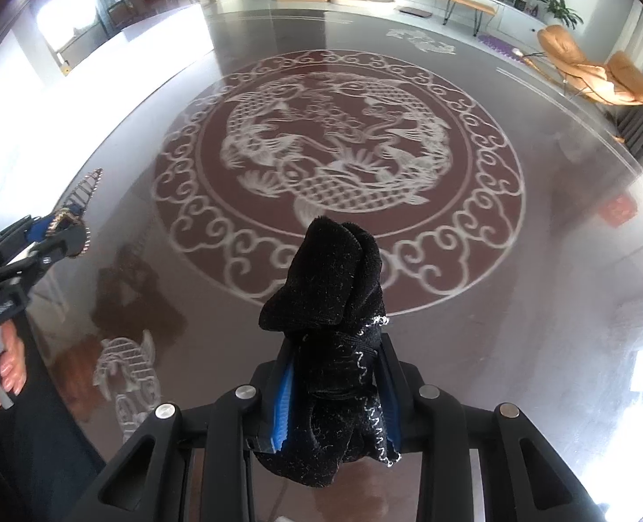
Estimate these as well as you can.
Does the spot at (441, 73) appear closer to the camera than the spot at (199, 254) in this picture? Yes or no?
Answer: No.
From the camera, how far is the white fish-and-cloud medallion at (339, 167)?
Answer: Approximately 24.2 centimeters.
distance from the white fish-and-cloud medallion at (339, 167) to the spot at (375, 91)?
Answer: Approximately 14.6 centimeters.
